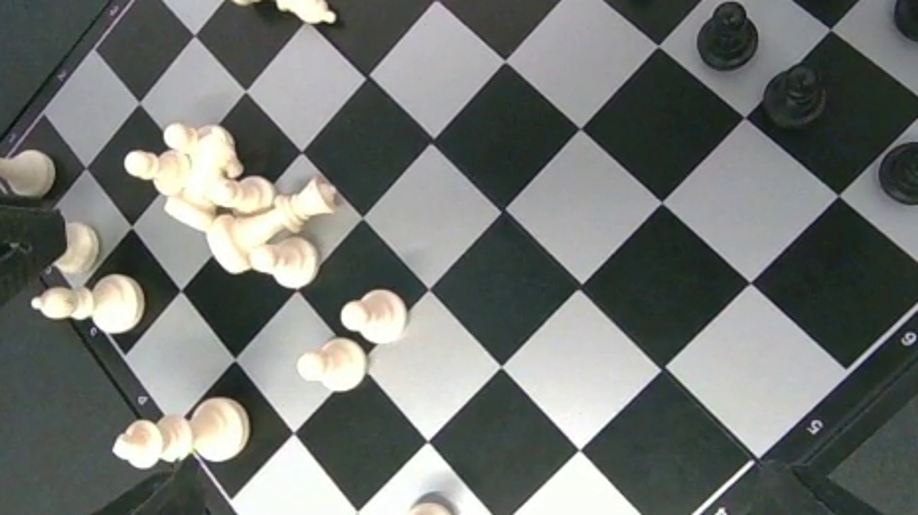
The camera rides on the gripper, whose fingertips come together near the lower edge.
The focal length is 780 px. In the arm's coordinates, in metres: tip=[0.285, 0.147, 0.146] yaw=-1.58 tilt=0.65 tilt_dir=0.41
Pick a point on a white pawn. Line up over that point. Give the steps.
White pawn: at (380, 316)
Going straight down, the gripper lands at: (607, 418)
Error right in the image: about -0.063 m
Error up in the image: about 0.028 m
Image right, in the arm's axes = (cos(yaw), sin(yaw)) = (cos(-1.58), sin(-1.58)) = (-0.009, -1.000)
Image up, in the arm's axes = (-sin(yaw), cos(yaw)) = (1.000, -0.009)
Move = error right * image right + error up * image up = -0.063 * (-0.009, -1.000) + 0.028 * (1.000, -0.009) = (0.029, 0.063) m
Goal = tip + move = (0.285, 0.147) + (0.029, 0.063) = (0.314, 0.210) m
Distance to move = sqrt(0.029^2 + 0.063^2) = 0.069 m
Lined up before the move (within 0.02 m)? 0.069 >= 0.02, so no
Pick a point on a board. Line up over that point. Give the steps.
Board: at (666, 289)
Going straight down, the gripper lands at: (607, 418)
Error right in the image: about 0.017 m
Error up in the image: about 0.035 m
Image right, in the arm's axes = (cos(yaw), sin(yaw)) = (cos(-1.58), sin(-1.58)) = (-0.009, -1.000)
Image up, in the arm's axes = (-sin(yaw), cos(yaw)) = (1.000, -0.009)
Move = error right * image right + error up * image up = 0.017 * (-0.009, -1.000) + 0.035 * (1.000, -0.009) = (0.035, -0.017) m
Goal = tip + move = (0.285, 0.147) + (0.035, -0.017) = (0.320, 0.130) m
Distance to move = sqrt(0.035^2 + (-0.017)^2) = 0.039 m
Lined up before the move (within 0.02 m)? 0.039 >= 0.02, so no
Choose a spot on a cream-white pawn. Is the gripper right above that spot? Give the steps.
Cream-white pawn: at (24, 170)
Going straight down, the gripper lands at: (607, 418)
Error right in the image: about -0.203 m
Error up in the image: about 0.081 m
Image right, in the arm's axes = (cos(yaw), sin(yaw)) = (cos(-1.58), sin(-1.58)) = (-0.009, -1.000)
Image up, in the arm's axes = (-sin(yaw), cos(yaw)) = (1.000, -0.009)
Move = error right * image right + error up * image up = -0.203 * (-0.009, -1.000) + 0.081 * (1.000, -0.009) = (0.083, 0.202) m
Goal = tip + move = (0.285, 0.147) + (0.083, 0.202) = (0.368, 0.349) m
Distance to move = sqrt(0.083^2 + 0.202^2) = 0.218 m
Lined up (within 0.02 m)? 0.218 >= 0.02, so no
